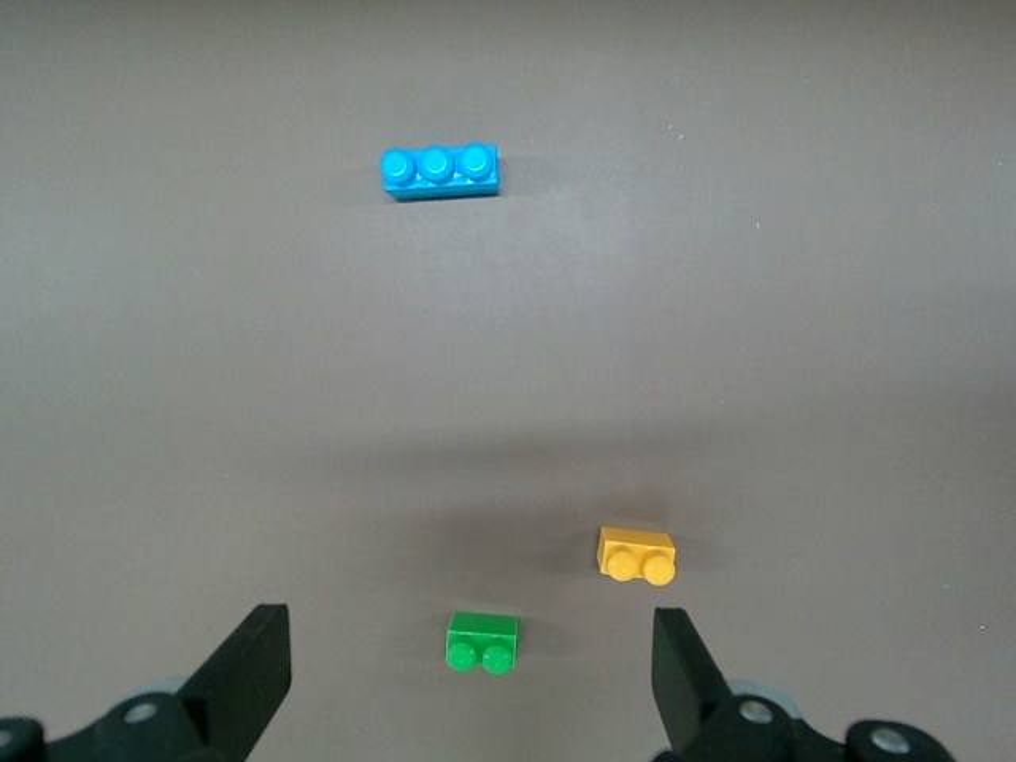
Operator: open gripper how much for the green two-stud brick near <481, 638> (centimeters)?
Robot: 4.1 centimeters
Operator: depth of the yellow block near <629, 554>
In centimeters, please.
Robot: 52.5 centimeters
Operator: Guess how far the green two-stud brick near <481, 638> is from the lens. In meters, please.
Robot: 0.550 meters
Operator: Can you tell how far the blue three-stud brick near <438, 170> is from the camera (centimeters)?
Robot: 47.9 centimeters
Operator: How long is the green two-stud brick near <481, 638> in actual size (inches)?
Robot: 2.5 inches
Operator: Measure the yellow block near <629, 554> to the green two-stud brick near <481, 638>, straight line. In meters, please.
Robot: 0.154 meters
